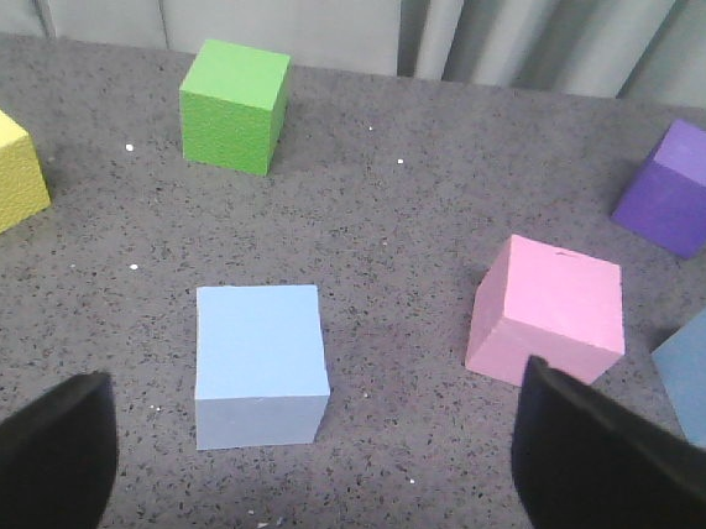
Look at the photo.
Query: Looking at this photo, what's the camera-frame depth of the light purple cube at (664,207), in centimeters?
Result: 41.7cm or so.
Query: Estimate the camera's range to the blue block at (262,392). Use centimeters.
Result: The blue block at (262,392) sits about 26.6cm away.
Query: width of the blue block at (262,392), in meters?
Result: Approximately 0.057m.
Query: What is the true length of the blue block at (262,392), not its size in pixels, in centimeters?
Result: About 8.0cm.
